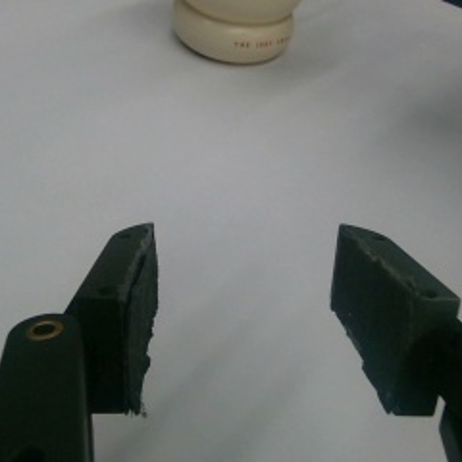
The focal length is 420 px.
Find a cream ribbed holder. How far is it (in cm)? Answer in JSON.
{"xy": [235, 31], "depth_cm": 31.2}
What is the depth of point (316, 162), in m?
0.276
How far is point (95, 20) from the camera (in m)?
0.354
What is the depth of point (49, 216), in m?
0.224
